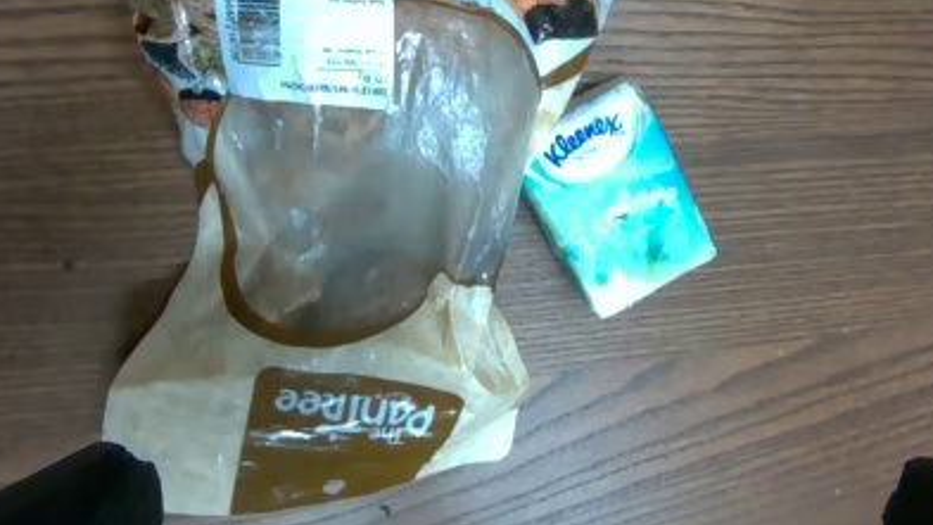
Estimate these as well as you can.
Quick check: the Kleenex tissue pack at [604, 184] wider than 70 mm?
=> No.
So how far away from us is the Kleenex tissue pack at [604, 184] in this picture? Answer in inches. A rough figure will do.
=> ~11 in.
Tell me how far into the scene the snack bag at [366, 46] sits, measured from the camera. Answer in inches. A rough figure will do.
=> ~9 in.
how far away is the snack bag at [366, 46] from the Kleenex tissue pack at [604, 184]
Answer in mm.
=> ~98 mm.
